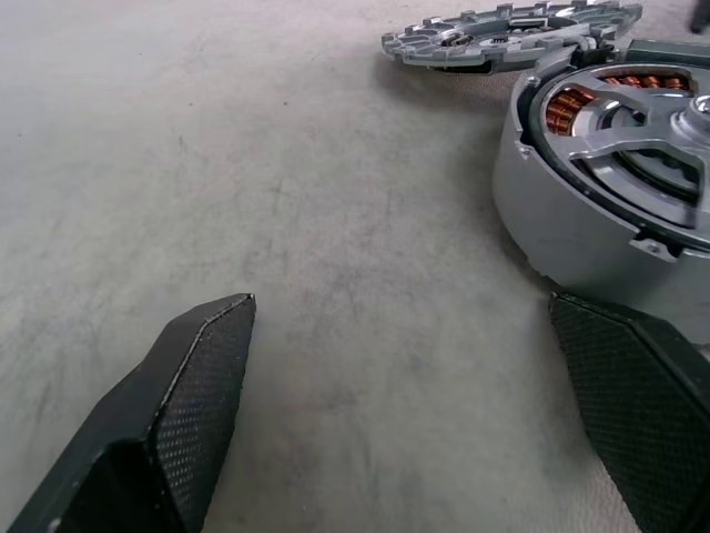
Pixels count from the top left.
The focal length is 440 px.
[request] The spot at (x=378, y=390) is how far from the camera? (in millimeters) Number only.
[reply] 79
[request] whether the spot at (x=27, y=230) is farther from the viewer than the spot at (x=448, y=331)
(Y/N)
[reply] Y
[request] Is it the spot at (x=233, y=443) or the spot at (x=445, y=201) that's closer to the camera?
[reply] spot at (x=233, y=443)
[request] What's the camera depth reading for the spot at (x=355, y=514)? (in millimeters) Number only.
[reply] 66
[request] Give me the depth of the spot at (x=634, y=453). (in millimeters) Number only.
[reply] 67
[request] What is the distance between the spot at (x=448, y=331) and the spot at (x=233, y=443), measured point to point? (in millimeters) Number only.
[reply] 44
